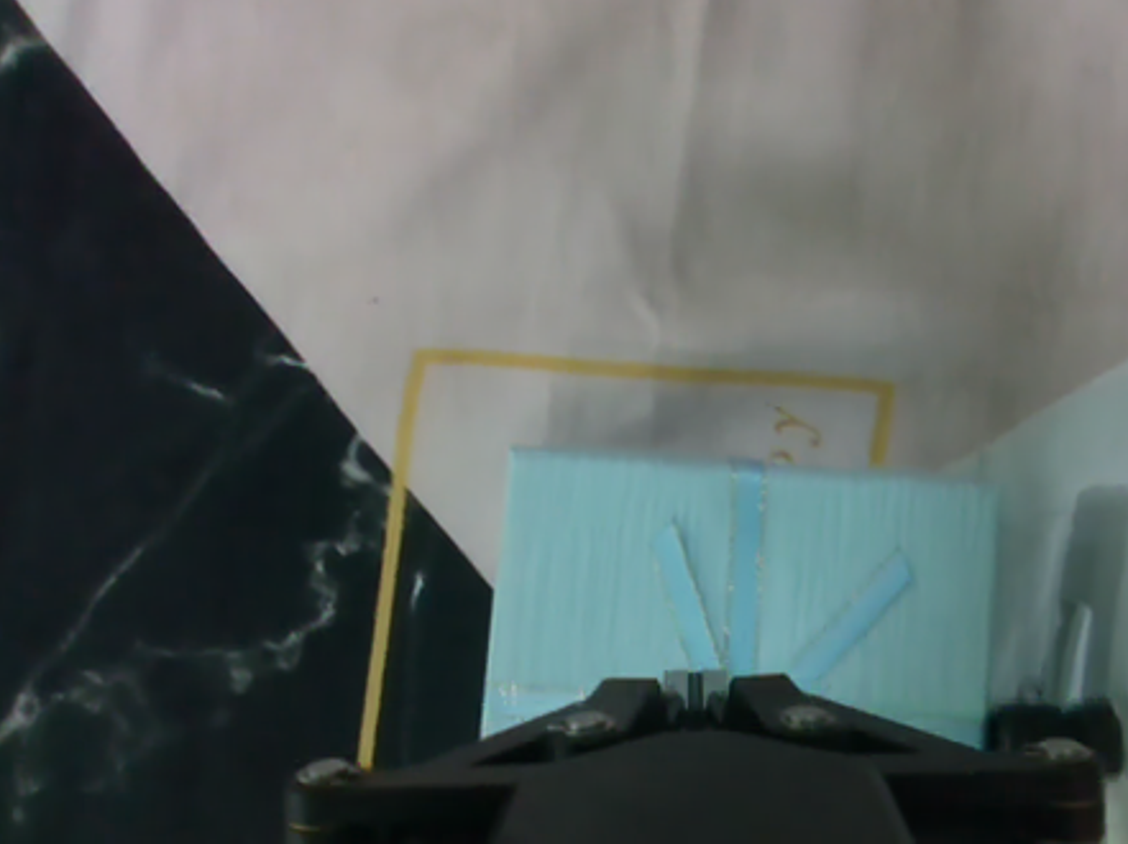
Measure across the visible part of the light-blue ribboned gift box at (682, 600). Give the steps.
Physical span ~ 14.8 cm
Edges: (495, 590), (988, 617)
Span in the image = sqrt((988 - 495)**2 + (617 - 590)**2) = 494 px
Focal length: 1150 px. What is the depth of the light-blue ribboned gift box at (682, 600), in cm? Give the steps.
Depth = focal length * physical span / span in the image = 1150 * 14.8 / 494 = 34.5 cm
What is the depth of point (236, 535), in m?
0.407
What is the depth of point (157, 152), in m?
0.412
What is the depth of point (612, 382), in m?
0.416
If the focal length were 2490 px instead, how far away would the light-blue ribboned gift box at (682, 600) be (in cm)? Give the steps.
Depth = focal length * physical span / span in the image = 2490 * 14.8 / 494 = 74.6 cm
